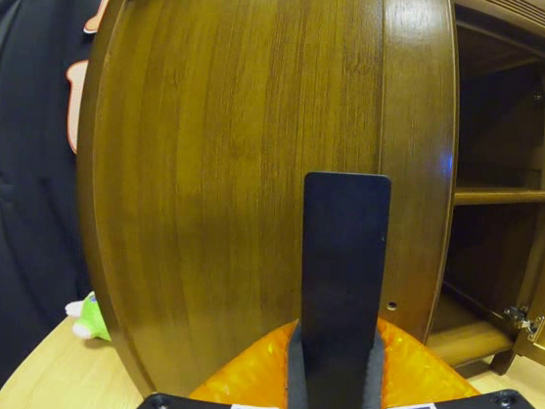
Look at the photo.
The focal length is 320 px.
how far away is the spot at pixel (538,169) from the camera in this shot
Around 0.332 m

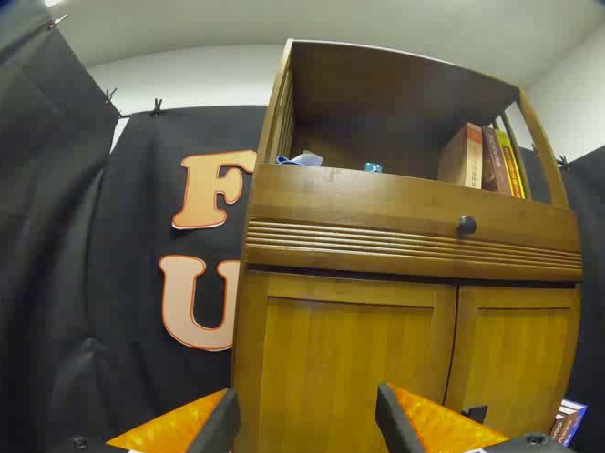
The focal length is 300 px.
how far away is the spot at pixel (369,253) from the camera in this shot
Around 0.357 m

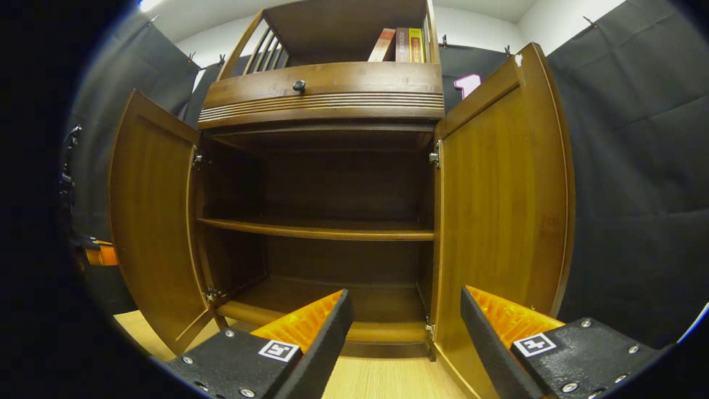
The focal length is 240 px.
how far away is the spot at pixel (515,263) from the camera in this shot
Around 0.166 m

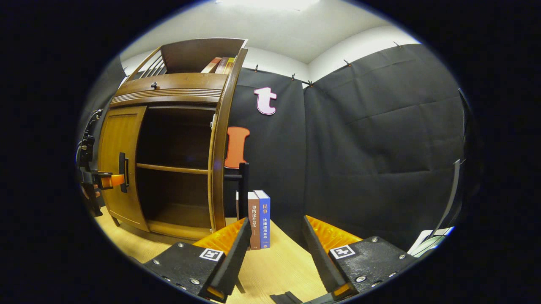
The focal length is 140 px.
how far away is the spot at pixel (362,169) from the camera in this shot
Around 0.605 m

